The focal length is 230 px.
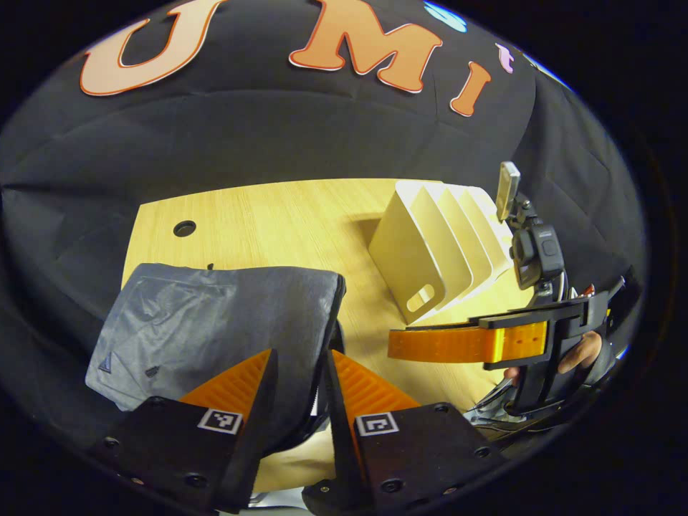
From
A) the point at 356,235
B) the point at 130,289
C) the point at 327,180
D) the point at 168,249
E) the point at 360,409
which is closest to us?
the point at 360,409

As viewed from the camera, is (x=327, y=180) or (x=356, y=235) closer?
(x=356, y=235)

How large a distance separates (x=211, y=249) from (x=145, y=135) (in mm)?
350

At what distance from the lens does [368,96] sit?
439 mm

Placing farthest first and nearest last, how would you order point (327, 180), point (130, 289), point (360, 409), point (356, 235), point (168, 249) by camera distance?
1. point (327, 180)
2. point (356, 235)
3. point (168, 249)
4. point (130, 289)
5. point (360, 409)

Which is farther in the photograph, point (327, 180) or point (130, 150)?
point (327, 180)

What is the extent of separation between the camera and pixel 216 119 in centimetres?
35.1

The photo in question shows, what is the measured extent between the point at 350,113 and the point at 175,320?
64.1cm

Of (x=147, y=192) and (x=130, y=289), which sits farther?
(x=147, y=192)

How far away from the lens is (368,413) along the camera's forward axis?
73 millimetres

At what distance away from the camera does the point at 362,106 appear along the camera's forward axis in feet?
1.530

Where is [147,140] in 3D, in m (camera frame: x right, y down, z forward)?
(-0.406, -0.305, 0.297)

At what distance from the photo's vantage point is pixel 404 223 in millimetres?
401

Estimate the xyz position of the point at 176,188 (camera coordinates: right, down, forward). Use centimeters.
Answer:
(-43.1, -21.7, 46.2)

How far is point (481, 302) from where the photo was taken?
1.740ft

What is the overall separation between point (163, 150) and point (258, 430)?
1.928ft

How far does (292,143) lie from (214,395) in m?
0.601

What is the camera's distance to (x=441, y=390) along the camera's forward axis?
13.94 inches

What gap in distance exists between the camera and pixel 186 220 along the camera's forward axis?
0.452 meters

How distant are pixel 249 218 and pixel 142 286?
11.97 inches

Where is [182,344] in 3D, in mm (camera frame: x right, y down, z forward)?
(-229, 146, 250)

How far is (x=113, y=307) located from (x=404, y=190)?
609 millimetres

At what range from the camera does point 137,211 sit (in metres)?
0.436
